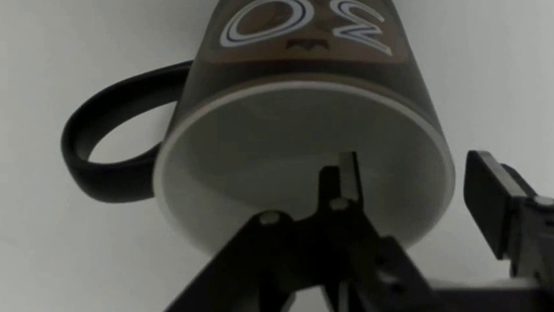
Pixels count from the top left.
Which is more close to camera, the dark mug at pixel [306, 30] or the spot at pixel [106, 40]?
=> The dark mug at pixel [306, 30]
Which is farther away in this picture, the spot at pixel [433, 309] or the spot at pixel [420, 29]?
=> The spot at pixel [420, 29]
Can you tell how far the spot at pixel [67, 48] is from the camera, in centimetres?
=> 21.0 centimeters
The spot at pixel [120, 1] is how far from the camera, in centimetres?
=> 19.2 centimeters
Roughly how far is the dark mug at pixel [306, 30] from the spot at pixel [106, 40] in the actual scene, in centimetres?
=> 11.7 centimeters
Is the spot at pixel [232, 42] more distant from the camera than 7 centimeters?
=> Yep
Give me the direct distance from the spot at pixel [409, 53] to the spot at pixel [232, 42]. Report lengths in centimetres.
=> 5.7 centimeters
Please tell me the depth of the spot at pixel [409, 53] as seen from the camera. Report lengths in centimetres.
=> 14.2 centimeters
